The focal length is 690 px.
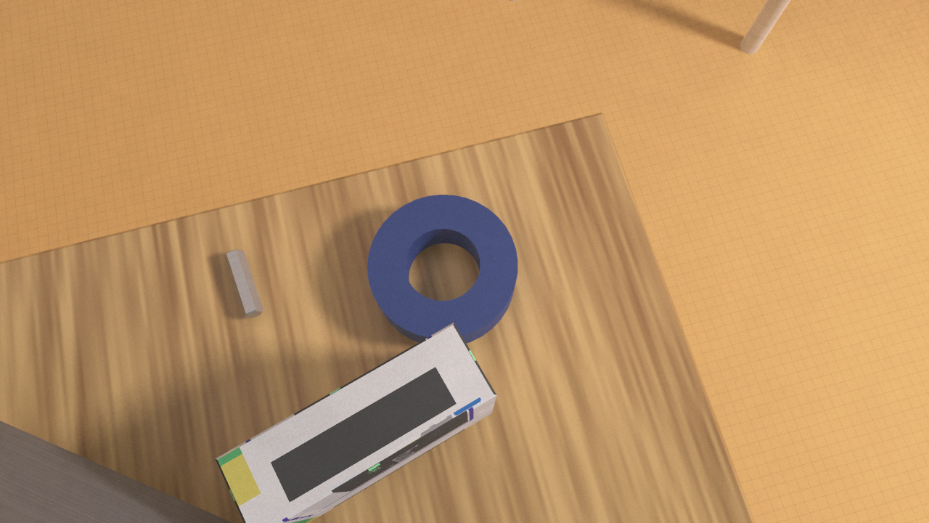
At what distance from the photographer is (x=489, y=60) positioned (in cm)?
107.4

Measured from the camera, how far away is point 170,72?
107.4 cm

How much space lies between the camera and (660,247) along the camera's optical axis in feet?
3.213

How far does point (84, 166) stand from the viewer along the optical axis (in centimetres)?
102.6

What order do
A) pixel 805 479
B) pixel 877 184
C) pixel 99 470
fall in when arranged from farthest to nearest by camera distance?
1. pixel 877 184
2. pixel 805 479
3. pixel 99 470

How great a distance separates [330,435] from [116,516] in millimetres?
70

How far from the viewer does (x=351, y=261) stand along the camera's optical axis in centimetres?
31.5

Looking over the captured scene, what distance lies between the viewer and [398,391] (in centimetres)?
23.1

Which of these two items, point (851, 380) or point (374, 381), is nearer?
point (374, 381)

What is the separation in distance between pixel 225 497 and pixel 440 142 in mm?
799

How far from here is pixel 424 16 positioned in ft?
3.609

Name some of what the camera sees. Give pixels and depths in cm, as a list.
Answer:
- box (358,432): 22.7 cm

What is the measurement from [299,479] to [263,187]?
846 millimetres

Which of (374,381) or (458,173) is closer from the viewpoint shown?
(374,381)

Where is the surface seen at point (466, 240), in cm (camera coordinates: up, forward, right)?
(0.9, 30.2, 0.1)

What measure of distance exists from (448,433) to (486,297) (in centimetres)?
5.9

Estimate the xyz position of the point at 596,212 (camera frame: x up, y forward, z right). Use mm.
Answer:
(23, 320, 61)

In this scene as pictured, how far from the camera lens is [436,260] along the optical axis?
0.314 meters
